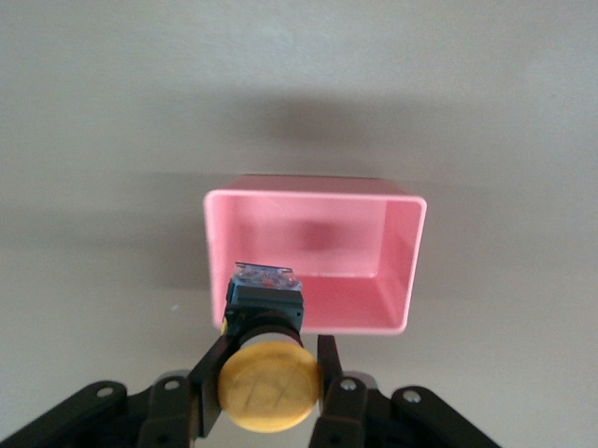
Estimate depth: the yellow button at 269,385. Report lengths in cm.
12.6 cm
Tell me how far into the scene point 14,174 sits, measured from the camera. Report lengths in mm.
298 mm
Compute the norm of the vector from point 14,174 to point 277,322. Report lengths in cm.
28.3 cm
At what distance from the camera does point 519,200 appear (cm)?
31.2 cm
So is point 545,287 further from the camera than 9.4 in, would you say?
yes
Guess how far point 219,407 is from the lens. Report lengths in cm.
13.2 cm
